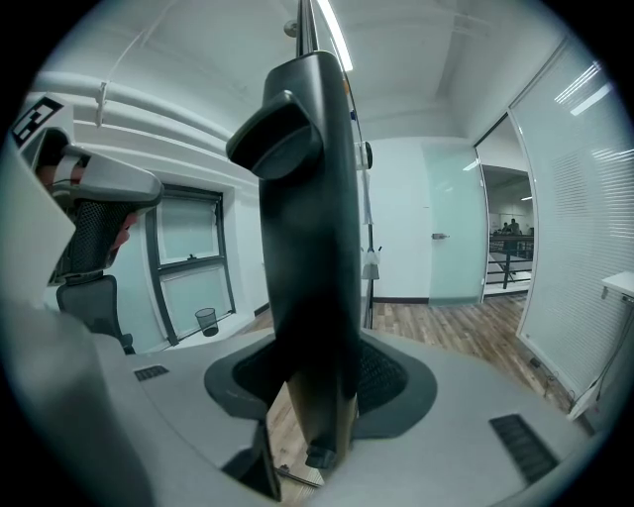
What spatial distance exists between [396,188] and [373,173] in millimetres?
401

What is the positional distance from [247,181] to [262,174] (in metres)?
2.311

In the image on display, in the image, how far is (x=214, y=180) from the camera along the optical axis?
1.448m

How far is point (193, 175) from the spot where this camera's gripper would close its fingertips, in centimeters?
192.1

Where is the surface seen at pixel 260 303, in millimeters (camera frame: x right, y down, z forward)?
(-908, 766, 2146)

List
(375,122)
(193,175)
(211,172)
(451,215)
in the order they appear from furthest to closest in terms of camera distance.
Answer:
(375,122)
(451,215)
(211,172)
(193,175)

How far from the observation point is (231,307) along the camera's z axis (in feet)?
6.456

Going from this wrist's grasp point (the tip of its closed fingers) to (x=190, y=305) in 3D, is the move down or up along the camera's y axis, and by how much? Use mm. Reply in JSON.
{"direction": "down", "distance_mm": 578}

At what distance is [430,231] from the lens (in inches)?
70.71

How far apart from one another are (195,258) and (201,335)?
92.5cm

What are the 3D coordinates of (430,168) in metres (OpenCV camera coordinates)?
(1.570, -1.201, 1.668)

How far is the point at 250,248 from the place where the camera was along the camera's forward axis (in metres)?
1.977

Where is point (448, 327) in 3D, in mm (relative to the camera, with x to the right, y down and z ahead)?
(1488, 852, 1310)

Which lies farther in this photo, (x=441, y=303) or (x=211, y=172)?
(x=441, y=303)

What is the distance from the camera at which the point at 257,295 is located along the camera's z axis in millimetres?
2095

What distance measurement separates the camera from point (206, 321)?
1405 millimetres

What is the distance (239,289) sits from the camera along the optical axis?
73.48 inches

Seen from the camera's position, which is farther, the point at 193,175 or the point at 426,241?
the point at 426,241

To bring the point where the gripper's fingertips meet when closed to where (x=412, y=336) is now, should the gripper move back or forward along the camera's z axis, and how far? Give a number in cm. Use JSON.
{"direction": "forward", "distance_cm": 121.9}

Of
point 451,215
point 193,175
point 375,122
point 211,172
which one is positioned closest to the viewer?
point 193,175

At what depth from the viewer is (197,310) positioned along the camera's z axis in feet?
4.973

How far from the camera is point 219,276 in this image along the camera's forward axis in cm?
186.9

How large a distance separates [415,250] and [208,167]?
2.854 m

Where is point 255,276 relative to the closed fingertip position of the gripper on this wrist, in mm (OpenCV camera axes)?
(-923, 284, 1952)

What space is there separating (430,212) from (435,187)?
1.199 feet

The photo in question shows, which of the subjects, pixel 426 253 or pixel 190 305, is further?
pixel 426 253

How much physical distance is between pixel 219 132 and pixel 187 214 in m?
1.055
